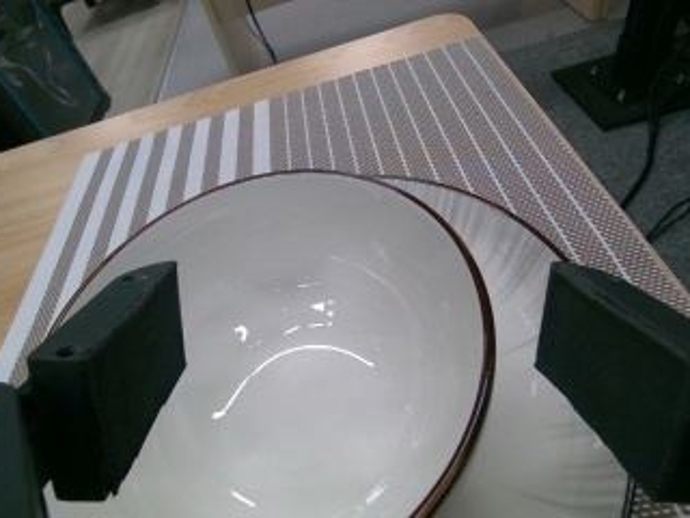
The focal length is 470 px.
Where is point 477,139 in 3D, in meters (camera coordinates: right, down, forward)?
(0.071, -0.064, 0.256)

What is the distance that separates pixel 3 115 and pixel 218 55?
1.029 m

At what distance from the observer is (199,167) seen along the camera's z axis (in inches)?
11.89

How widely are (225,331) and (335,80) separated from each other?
0.222m

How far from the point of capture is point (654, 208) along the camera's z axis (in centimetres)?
101.6

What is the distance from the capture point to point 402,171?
0.253 m

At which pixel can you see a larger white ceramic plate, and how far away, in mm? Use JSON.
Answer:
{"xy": [535, 454], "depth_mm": 138}

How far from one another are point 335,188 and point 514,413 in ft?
0.296

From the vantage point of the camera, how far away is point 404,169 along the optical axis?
25.4 centimetres

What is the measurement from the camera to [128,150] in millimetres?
342

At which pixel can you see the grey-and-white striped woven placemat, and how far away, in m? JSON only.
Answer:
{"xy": [384, 119], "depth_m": 0.287}

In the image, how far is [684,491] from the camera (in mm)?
70

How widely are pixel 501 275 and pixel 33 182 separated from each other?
34.8 cm

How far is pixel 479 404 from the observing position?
3.57 inches

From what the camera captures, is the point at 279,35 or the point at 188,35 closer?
the point at 279,35

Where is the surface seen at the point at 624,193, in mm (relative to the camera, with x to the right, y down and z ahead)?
(617, -146, 1063)

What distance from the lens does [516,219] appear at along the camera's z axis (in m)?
0.172

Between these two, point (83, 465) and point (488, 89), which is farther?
point (488, 89)

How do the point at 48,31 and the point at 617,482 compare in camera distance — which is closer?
the point at 617,482
